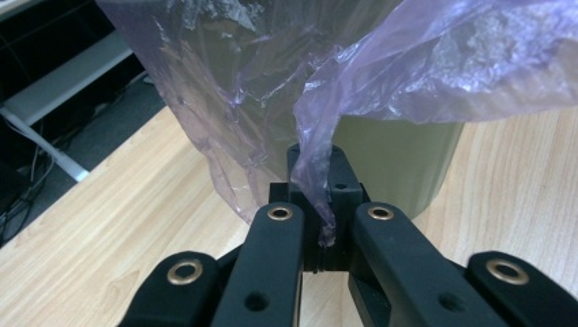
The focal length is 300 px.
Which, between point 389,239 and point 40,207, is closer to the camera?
point 389,239

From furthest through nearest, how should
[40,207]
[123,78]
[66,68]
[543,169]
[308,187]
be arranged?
[123,78], [66,68], [40,207], [543,169], [308,187]

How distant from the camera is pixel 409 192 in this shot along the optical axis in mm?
191

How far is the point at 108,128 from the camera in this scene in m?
1.747

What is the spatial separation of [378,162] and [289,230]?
0.105 metres

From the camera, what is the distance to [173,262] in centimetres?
6.0

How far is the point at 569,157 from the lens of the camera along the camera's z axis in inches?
8.81

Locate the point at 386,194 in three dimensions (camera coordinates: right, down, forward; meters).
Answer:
(0.060, 0.019, 0.181)

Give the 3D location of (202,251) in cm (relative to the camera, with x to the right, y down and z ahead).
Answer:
(-7.4, 7.5, 25.2)

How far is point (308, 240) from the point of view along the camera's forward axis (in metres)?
0.086

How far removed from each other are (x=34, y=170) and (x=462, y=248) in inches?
79.73

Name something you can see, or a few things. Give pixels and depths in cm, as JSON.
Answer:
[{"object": "bag", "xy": [314, 169], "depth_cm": 9.0}, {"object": "bin wall", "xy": [396, 160], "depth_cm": 16.3}]

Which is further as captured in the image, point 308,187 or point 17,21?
point 17,21

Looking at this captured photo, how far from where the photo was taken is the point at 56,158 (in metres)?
1.562

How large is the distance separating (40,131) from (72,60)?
44.1 centimetres

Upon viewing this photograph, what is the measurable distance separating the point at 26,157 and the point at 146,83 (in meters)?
0.805

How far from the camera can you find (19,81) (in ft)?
4.966

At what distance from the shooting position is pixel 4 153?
1.489m
